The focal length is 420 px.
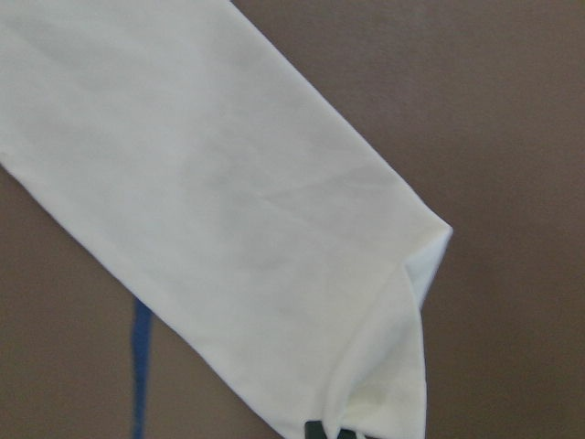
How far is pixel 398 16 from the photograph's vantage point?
0.208 meters

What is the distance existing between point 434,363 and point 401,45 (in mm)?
154

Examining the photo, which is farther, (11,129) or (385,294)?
(11,129)

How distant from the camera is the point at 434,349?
19.9cm

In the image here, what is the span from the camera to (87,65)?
223 millimetres

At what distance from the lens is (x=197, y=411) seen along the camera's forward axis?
8.27 inches

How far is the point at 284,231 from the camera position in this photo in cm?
20.8

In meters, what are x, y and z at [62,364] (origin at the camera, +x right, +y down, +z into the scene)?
(-0.120, 0.076, 0.219)

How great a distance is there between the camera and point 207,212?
21.2 centimetres

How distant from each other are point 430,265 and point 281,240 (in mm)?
72

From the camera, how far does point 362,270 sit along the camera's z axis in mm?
202

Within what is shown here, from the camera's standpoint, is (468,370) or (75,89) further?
(75,89)

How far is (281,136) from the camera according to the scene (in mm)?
210

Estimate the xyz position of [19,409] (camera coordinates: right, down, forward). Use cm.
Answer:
(-14.4, 10.0, 22.1)

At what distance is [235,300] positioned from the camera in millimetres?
209

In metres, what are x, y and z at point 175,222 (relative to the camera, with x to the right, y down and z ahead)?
(-0.059, 0.002, 0.213)

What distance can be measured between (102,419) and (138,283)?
0.236 ft

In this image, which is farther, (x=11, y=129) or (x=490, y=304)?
(x=11, y=129)

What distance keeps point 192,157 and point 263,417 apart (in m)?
0.132

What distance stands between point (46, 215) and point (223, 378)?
0.126 m

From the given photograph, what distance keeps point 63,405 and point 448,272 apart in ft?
0.676
